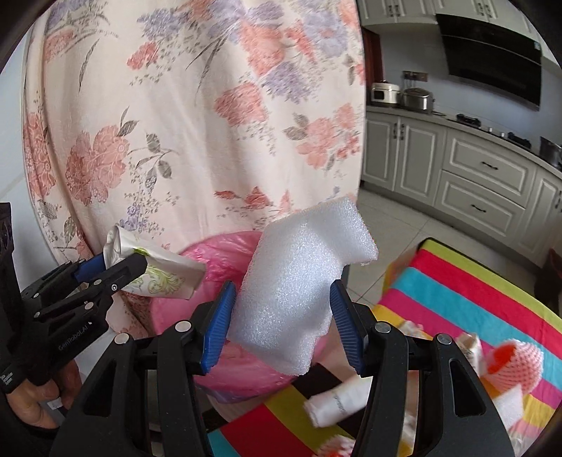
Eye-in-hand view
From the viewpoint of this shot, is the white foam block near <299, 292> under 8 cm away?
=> nope
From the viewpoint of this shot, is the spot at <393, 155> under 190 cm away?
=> yep
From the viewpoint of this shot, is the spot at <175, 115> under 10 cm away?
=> nope
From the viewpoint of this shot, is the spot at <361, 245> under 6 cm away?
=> nope
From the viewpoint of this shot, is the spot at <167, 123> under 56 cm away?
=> yep
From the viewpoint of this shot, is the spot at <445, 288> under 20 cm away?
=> nope
